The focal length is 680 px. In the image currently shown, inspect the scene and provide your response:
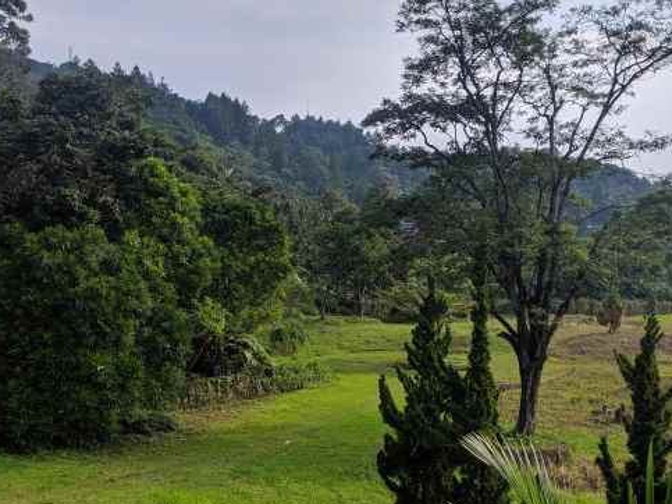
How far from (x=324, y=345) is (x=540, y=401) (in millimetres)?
12590

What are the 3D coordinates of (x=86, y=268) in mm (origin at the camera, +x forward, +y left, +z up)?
(14199, 5226, -347)

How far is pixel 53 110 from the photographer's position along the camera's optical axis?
18.4 metres

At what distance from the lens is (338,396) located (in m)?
20.4

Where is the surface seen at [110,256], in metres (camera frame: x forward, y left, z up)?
(14.63, 4.86, -0.12)

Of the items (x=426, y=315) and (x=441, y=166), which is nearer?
(x=426, y=315)

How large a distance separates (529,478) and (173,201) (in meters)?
15.1

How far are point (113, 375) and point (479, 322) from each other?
9453 millimetres

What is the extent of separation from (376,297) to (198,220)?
90.5 ft

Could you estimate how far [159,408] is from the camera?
15997 mm

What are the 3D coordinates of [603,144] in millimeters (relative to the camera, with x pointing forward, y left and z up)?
(15422, -5896, 2353)

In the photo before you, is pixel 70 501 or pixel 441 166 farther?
pixel 441 166

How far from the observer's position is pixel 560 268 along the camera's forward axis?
48.5 ft

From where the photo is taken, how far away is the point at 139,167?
17177 millimetres

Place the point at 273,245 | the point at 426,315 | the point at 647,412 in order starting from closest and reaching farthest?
the point at 647,412
the point at 426,315
the point at 273,245

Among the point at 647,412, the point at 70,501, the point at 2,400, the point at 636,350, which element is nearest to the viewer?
the point at 647,412

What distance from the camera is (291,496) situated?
10.7m

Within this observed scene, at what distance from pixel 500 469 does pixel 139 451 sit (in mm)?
12561

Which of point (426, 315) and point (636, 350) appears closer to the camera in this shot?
point (426, 315)

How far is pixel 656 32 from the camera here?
1455 centimetres

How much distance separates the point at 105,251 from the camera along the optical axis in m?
14.6

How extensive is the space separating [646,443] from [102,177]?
14.6 meters

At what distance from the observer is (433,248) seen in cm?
1482
